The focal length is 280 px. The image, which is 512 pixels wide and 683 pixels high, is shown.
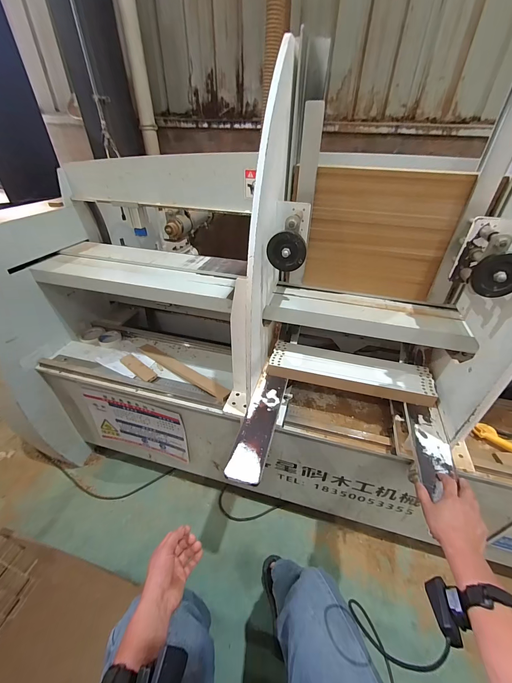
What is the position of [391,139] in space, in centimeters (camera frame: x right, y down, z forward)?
(90.5, -134.3, 183.0)

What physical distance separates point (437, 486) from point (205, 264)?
2.737 feet

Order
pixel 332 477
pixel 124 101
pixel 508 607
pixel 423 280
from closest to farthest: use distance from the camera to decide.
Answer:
pixel 508 607, pixel 423 280, pixel 332 477, pixel 124 101

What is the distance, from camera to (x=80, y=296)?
41.77 inches

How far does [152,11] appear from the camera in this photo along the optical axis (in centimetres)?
176.6

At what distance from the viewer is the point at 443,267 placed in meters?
0.660

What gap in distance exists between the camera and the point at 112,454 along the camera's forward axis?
48.94 inches

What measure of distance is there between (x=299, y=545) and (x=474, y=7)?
2.893 meters

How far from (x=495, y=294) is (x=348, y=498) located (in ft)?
2.485

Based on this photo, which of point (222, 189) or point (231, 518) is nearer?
point (222, 189)

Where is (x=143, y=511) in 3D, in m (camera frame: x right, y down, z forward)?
(-0.439, 0.664, 1.093)

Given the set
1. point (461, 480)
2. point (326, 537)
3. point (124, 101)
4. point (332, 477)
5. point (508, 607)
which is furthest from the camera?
point (124, 101)

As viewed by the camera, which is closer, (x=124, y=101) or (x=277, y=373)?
(x=277, y=373)

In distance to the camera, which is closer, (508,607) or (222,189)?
(508,607)

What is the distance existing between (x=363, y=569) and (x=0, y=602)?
3.456 feet

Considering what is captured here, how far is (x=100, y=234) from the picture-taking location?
1094mm

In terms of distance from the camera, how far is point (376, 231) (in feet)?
2.184

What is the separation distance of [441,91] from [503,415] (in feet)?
6.852

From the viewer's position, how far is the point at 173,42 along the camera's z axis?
186.7cm

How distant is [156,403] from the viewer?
0.896 m

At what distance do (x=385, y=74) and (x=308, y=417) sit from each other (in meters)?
2.269

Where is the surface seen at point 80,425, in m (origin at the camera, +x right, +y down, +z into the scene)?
(-0.708, 0.338, 1.133)

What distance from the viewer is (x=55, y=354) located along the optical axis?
995 millimetres
